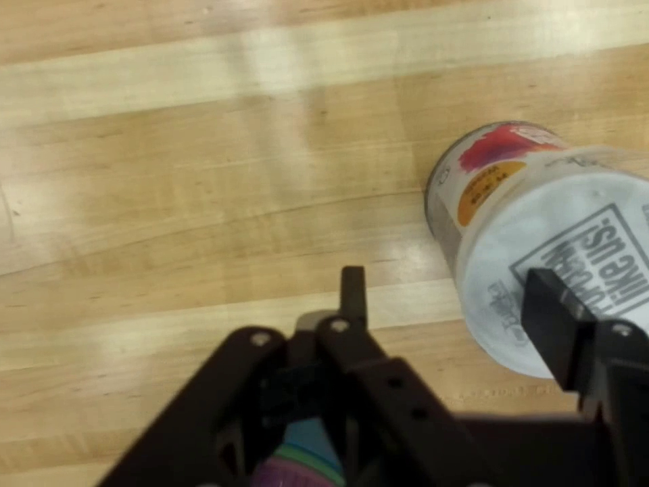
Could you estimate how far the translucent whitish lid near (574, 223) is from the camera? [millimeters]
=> 144 mm
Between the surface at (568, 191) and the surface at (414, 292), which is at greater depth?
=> the surface at (414, 292)
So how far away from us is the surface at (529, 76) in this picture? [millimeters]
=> 215 mm
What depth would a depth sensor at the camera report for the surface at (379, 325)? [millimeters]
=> 276 mm
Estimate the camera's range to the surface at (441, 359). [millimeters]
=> 285 mm
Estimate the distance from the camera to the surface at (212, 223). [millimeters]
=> 254 mm
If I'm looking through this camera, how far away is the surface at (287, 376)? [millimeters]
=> 112 mm
